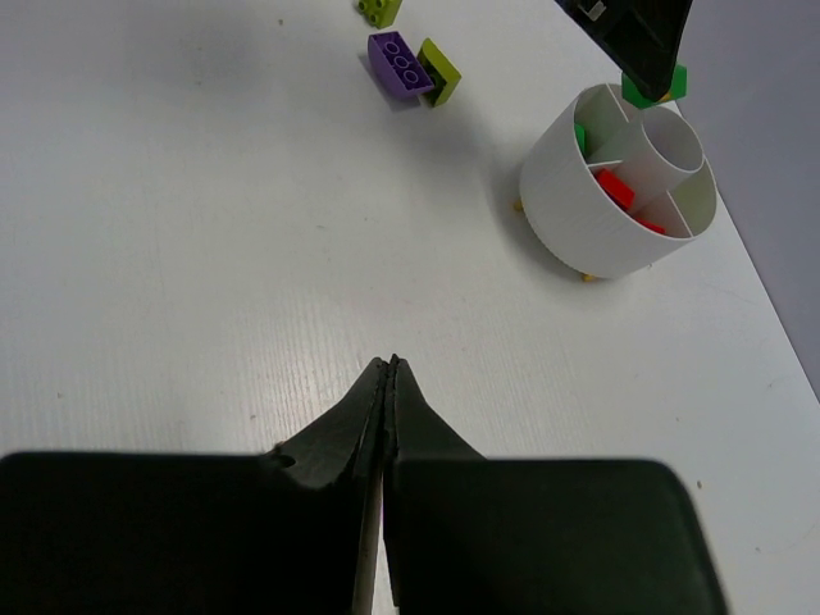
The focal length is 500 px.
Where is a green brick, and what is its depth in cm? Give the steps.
Location: (433, 60)
Endpoints: (417, 57), (450, 95)
Apparent span = √((450 − 417)² + (95 − 57)²) = 50 px
Physical span ≈ 4.4 cm
Distance from the camera = focal length × physical span ÷ apparent span = 500 × 4.4 ÷ 50 = 44.0 cm
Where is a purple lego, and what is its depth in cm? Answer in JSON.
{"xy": [393, 63], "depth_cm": 42.8}
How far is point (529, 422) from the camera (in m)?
0.38
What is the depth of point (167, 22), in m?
0.38
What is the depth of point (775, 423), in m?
0.48
